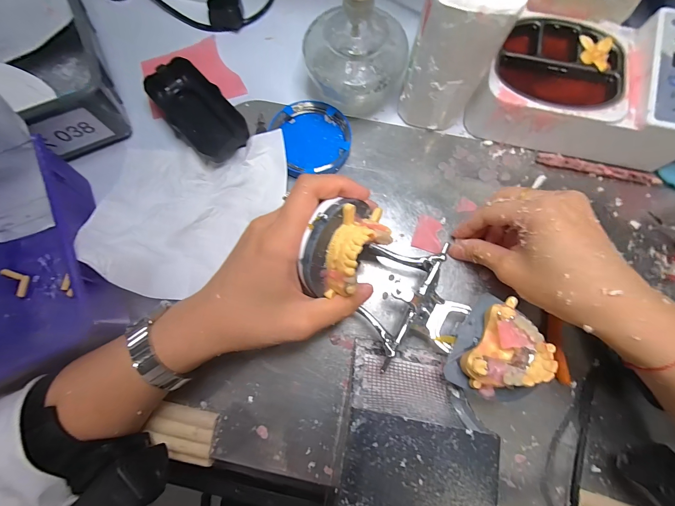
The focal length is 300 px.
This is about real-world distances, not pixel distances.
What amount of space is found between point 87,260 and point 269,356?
152 mm

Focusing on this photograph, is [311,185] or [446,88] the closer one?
[311,185]

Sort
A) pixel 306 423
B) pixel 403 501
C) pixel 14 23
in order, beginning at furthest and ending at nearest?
pixel 14 23
pixel 306 423
pixel 403 501

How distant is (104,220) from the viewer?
25.8cm

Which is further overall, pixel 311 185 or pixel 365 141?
pixel 365 141

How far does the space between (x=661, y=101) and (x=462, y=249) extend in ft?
0.649

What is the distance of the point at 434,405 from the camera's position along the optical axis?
0.211 metres

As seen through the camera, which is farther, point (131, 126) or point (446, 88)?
point (131, 126)

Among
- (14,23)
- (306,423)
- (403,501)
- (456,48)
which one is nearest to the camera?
(403,501)

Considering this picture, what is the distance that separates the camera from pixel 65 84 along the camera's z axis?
302 mm

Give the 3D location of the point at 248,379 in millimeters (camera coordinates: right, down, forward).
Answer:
(-74, 105, 252)

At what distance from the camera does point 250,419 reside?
0.243 metres

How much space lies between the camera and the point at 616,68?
0.268 m

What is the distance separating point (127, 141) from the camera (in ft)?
0.989

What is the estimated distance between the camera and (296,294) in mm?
192

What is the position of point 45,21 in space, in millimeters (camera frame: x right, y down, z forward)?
(-269, -213, 278)

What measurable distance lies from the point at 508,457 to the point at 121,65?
0.534 metres

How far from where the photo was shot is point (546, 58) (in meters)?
0.270

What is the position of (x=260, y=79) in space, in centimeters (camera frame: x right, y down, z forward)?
(-8.2, -18.5, 32.3)

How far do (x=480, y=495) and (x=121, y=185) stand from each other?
0.358 metres

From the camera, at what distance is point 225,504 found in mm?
476

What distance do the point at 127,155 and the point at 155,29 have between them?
0.217 meters

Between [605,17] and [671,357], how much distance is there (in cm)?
31.3
